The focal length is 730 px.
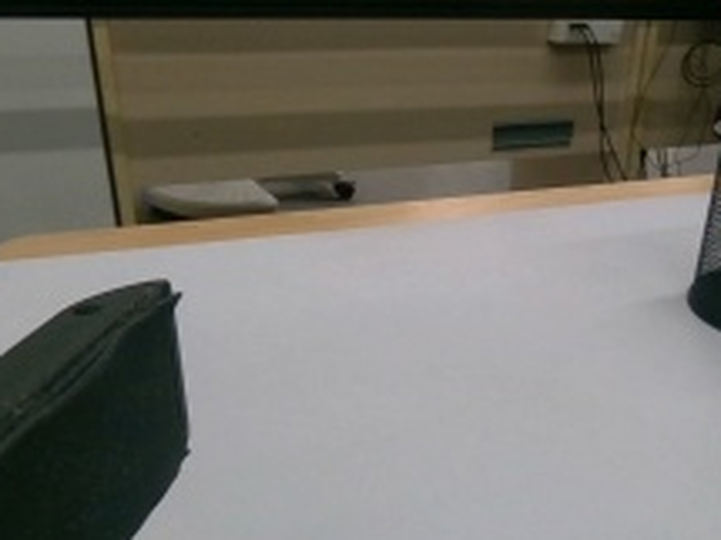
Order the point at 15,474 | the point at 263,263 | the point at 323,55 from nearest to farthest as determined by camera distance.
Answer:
the point at 15,474
the point at 263,263
the point at 323,55

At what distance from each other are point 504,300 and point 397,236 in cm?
10.7

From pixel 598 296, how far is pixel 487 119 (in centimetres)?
128.2

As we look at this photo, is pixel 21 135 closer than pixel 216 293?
No

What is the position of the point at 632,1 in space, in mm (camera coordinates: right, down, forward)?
(490, -485, 1255)

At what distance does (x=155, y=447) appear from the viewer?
8.6 cm

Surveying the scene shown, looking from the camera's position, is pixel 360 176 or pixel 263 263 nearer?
pixel 263 263

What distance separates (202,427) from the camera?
297mm

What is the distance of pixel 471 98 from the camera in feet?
5.19

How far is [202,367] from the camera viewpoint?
0.34 metres

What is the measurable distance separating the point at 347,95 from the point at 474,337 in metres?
1.22

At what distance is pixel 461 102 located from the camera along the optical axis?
5.184 ft

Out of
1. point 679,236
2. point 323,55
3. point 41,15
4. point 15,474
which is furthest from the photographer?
point 323,55

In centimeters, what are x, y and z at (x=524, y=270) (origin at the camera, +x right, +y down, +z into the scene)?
(9.8, 0.0, 42.7)

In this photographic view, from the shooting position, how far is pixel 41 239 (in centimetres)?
52.2

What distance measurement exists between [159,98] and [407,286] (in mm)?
1132

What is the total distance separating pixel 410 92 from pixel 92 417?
5.007ft

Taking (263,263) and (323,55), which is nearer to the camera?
(263,263)

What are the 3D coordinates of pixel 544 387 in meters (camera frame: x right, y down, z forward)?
(0.082, 0.052, 0.315)

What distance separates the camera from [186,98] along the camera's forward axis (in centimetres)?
142.8

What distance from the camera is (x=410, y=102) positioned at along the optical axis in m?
1.55

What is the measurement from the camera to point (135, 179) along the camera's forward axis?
1.47 metres

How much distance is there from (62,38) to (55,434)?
139.1 cm
